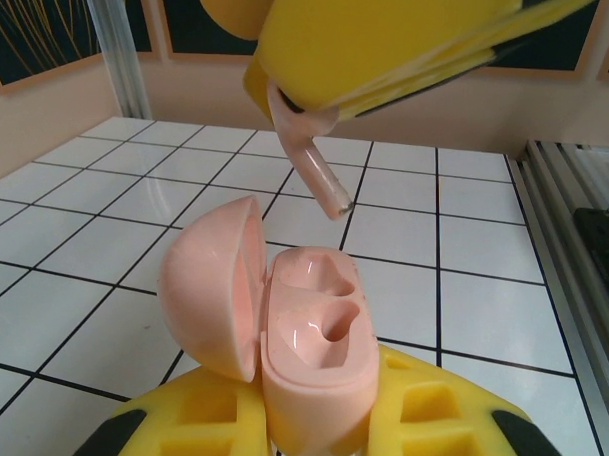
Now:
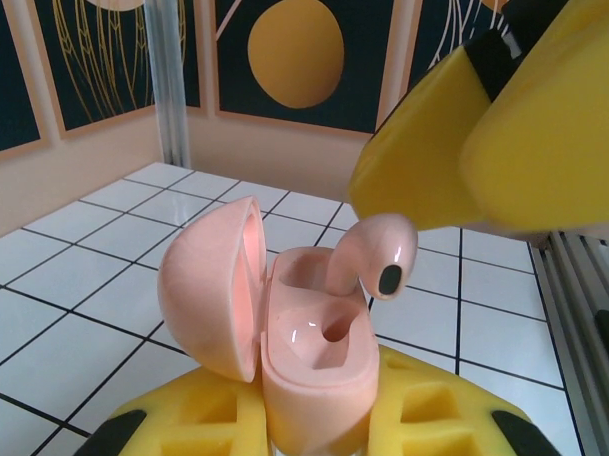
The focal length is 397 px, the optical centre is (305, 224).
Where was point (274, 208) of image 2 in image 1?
[242, 148]
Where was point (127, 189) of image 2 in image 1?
[84, 146]
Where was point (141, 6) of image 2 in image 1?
out of view
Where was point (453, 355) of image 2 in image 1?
[433, 266]
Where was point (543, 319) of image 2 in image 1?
[522, 223]
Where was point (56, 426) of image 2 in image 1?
[27, 377]
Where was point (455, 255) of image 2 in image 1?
[431, 173]
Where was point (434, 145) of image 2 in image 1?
out of view
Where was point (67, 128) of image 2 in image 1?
[3, 82]
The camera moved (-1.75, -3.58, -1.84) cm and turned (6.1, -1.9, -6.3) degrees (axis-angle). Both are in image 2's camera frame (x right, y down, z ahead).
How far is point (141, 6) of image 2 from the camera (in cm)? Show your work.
Match in image 1: out of view, so can't triangulate
Estimated depth ~ 68.6 cm
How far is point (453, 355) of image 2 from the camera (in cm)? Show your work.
Match in image 1: (433, 266)
Lens distortion: small
Corrected for the turn = (433, 266) rotated by (-6.1, 1.9, 6.3) degrees = (442, 325)
Parallax in y = 325 - 355 = -30 px
Pixels from centre = 325 - 224 = 101 px
Depth = (focal length * move down - pixels from centre * move ahead) / parallax = (397 * (-3.58) - 101 * (-1.84)) / (-30) = (-1421.26 - (-185.84)) / (-30) = -1235.42 / (-30) = 41.2 cm
